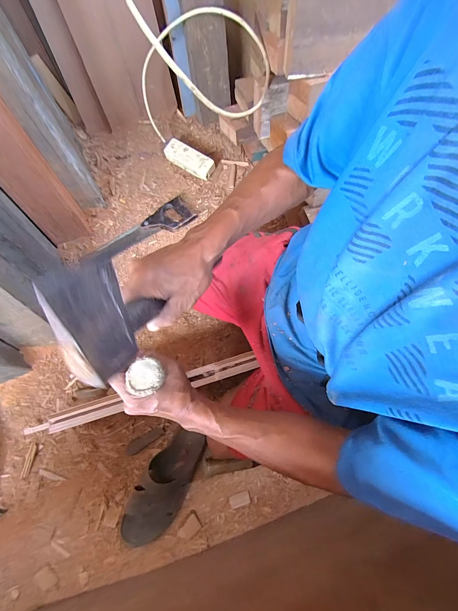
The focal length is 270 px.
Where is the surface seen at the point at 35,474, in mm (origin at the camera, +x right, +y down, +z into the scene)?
(-494, 432, 697)

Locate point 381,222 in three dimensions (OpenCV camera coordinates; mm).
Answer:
(140, -76, 249)

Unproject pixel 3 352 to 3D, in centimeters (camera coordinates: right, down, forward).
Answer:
(-53.8, 11.3, 65.0)

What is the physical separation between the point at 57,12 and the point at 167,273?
77.4cm

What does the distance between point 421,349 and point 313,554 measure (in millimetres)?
444

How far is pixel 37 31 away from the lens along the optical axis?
66.8 cm

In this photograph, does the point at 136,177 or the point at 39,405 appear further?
the point at 136,177

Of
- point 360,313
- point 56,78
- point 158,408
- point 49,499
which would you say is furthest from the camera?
point 56,78

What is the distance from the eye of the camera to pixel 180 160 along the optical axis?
2.747 ft

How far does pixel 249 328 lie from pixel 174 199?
47.5 cm

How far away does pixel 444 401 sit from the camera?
0.21 m

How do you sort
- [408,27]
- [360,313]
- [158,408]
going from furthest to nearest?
[158,408]
[360,313]
[408,27]

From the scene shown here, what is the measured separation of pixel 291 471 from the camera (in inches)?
13.46

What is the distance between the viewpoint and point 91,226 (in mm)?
802

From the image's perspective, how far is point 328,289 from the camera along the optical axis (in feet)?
1.06

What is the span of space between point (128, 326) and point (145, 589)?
0.60 m

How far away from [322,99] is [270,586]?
0.69m

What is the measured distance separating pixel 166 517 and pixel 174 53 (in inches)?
47.82

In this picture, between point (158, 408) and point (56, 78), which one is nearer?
point (158, 408)

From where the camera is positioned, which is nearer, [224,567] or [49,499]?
[224,567]

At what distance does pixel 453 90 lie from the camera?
0.18m

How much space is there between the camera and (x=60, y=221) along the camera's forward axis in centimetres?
73.8

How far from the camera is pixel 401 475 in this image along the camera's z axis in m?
0.25
